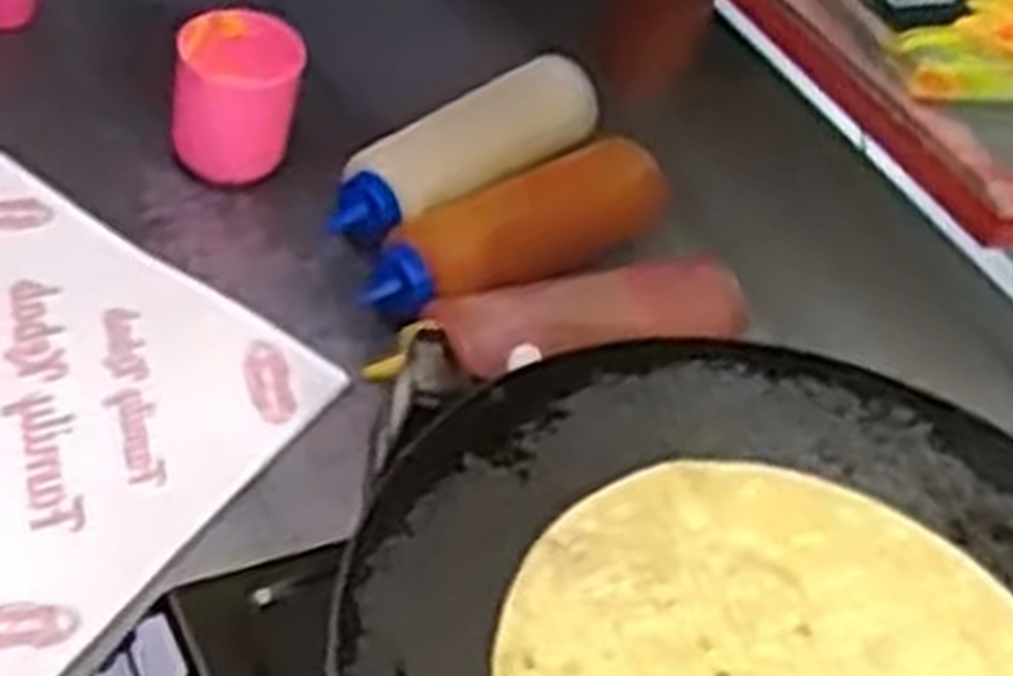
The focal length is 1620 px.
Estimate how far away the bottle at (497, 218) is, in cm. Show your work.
Edges: (364, 297), (662, 172)
True size ≈ 18.1 cm
Apparent size = √((662 - 364)² + (297 - 172)²) = 323 px
Depth = focal length · true size / apparent size = 1620 · 18.1 / 323 = 90.8 cm
